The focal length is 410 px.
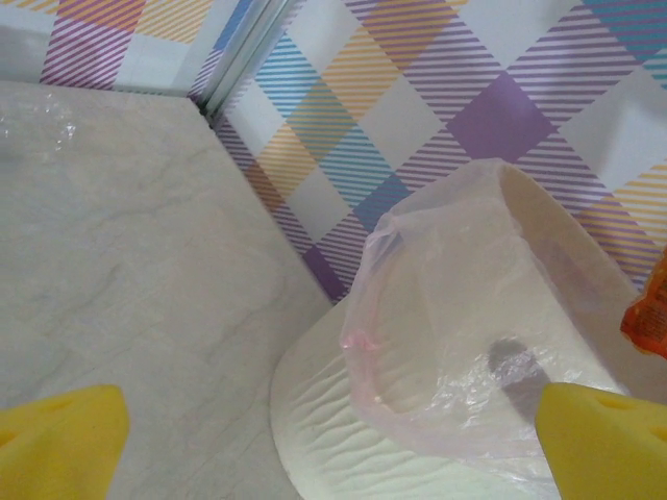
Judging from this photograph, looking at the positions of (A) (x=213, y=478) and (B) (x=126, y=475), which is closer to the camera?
(B) (x=126, y=475)

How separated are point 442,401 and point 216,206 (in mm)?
391

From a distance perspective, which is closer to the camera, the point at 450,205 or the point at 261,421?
the point at 450,205

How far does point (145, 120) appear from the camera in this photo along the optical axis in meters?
0.54

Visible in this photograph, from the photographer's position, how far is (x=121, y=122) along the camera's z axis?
50.7cm

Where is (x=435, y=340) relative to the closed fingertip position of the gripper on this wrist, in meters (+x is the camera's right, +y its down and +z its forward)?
(0.063, 0.017, 0.148)

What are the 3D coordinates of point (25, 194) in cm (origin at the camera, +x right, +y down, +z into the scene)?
(-28.1, -5.3, 37.7)

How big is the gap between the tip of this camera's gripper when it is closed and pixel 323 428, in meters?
0.28

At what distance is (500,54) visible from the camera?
0.45 m

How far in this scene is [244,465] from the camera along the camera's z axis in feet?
1.20

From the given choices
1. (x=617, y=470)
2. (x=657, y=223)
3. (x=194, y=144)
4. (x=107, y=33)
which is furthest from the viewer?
(x=194, y=144)

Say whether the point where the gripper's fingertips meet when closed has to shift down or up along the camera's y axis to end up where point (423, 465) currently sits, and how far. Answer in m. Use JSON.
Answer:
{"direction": "down", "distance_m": 0.115}

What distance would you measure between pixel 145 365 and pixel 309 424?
6.07 inches

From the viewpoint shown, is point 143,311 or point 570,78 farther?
point 570,78

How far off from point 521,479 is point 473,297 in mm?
123

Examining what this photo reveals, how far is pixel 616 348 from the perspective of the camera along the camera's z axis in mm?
395

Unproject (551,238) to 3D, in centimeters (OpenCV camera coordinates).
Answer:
(23.0, -1.4, 41.8)

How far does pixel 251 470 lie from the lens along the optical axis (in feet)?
1.21

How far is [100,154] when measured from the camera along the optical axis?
45.9cm

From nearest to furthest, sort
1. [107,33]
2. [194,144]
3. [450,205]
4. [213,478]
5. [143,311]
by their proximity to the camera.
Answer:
1. [450,205]
2. [213,478]
3. [143,311]
4. [107,33]
5. [194,144]

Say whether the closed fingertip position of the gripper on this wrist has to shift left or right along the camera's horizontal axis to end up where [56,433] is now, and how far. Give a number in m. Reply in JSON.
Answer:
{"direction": "left", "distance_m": 0.048}

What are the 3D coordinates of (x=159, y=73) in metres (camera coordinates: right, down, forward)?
(-0.237, -0.251, 0.573)

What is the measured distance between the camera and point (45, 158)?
0.41 metres

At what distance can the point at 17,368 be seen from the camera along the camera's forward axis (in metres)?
0.30

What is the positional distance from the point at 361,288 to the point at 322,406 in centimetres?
11.2

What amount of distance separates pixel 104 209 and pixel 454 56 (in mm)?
428

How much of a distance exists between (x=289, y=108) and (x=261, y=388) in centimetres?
40.9
